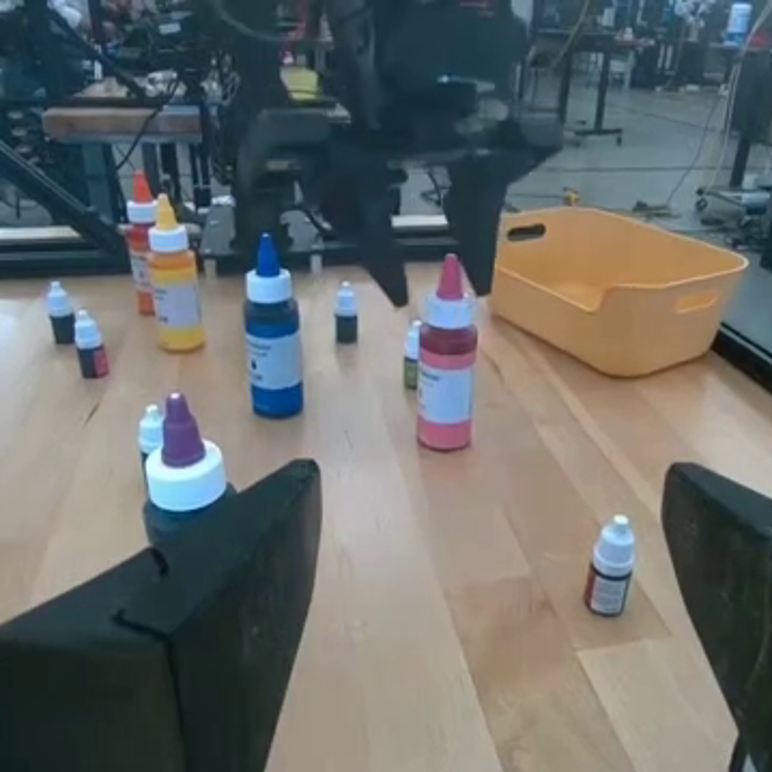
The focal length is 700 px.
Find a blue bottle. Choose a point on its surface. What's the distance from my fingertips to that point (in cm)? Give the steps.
Where the fingertips would meet: at (492, 502), depth ≈ 10.9 cm
Blue bottle: at (269, 304), depth ≈ 42.2 cm
Forward = object depth − fingertip depth = 42.2 − 10.9 = 31.3 cm
Right of the fingertips ≈ -10.4 cm
Down from the fingertips ≈ -6.6 cm
Distance = √(forward² + right² + down²) = √(31.3² + (-10.4)² + (-6.6)²) = 33.6 cm
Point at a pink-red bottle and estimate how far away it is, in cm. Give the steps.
Position in the image: (448, 325)
Edge pixels: (443, 450), (452, 255)
Size in pixels = √((452 − 443)² + (450 − 255)²) = 195 px
Physical size ≈ 11.5 cm
Distance = focal length × physical size ÷ size in pixels = 700 × 11.5 ÷ 195 = 41.3 cm
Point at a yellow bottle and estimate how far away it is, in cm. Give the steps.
Position in the image: (170, 259)
Edge pixels: (166, 196), (182, 352)
Size in pixels = √((182 − 166)² + (352 − 196)²) = 157 px
Physical size ≈ 11.6 cm
Distance = focal length × physical size ÷ size in pixels = 700 × 11.6 ÷ 157 = 51.7 cm
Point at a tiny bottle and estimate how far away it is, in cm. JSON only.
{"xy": [613, 549], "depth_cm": 29.8}
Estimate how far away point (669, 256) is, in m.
0.587
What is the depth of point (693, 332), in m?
0.509
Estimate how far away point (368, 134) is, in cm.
35.2
